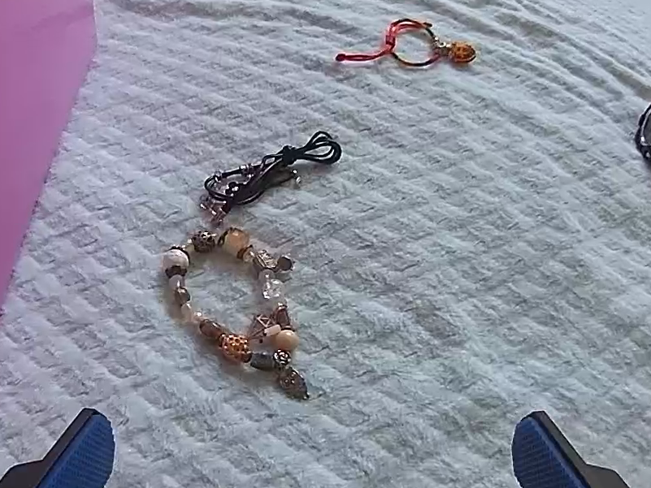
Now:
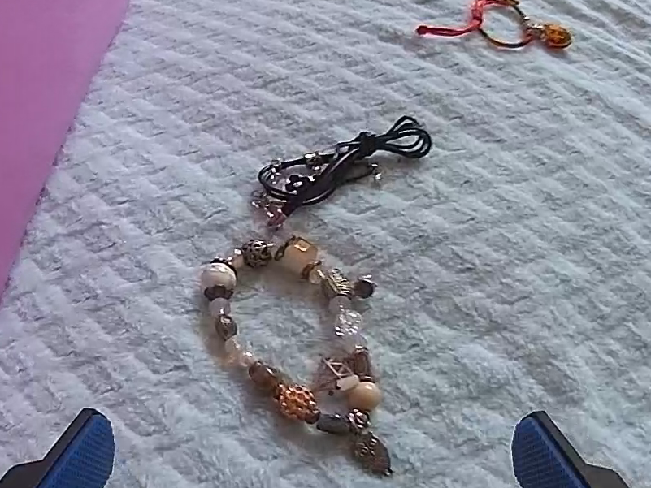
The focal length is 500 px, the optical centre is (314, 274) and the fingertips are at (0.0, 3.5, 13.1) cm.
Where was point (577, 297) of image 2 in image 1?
[461, 264]
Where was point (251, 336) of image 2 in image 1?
[201, 302]
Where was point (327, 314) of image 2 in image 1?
[257, 283]
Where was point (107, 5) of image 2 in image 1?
[79, 47]
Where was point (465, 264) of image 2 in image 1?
[364, 242]
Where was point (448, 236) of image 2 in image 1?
[351, 222]
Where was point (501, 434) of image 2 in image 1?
[394, 366]
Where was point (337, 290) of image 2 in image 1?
[264, 265]
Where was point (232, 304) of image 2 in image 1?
[186, 279]
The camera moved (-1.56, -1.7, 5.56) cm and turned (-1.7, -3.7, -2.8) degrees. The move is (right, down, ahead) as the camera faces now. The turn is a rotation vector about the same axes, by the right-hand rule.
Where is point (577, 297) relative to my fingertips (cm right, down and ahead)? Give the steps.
In image 1: (461, 264)
Lens distortion: too large to triangulate
Depth by eye ≈ 17.4 cm
Right of the camera ≈ 10.2 cm
Down from the camera ≈ 0.9 cm
Offset = (right, down, depth) - fingertips = (10.2, 0.9, 17.4) - (0.0, 3.5, 13.1) = (10.2, -2.6, 4.3) cm
Between the fingers? no
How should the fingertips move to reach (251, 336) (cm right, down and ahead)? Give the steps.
In image 1: (201, 302)
Lens distortion: small
Without the rotation = (201, 302) rotated by (1.7, 3.7, 2.8) degrees = (234, 282)
Shift in y = 282 - 336 = -54 px
Pixels from centre = 282 - 274 = 8 px
Depth = (focal length × move down - pixels from centre × move ahead) / shift = (500 × (-1.7) - 8 × 5.56) / (-54) = (-850 - 44.48) / (-54) = -894.48 / (-54) = 16.6 cm
Right of the camera = (x - centre x) × depth / focal length = (251 - 314) × 16.6 / 500 = -2.1 cm
Down from the camera = (y - centre y) × depth / focal length = (336 - 274) × 16.6 / 500 = 2.1 cm
Offset = (right, down, depth) - fingertips = (-2.1, 2.1, 16.6) - (0.0, 3.5, 13.1) = (-2.1, -1.4, 3.5) cm
Between the fingers? no
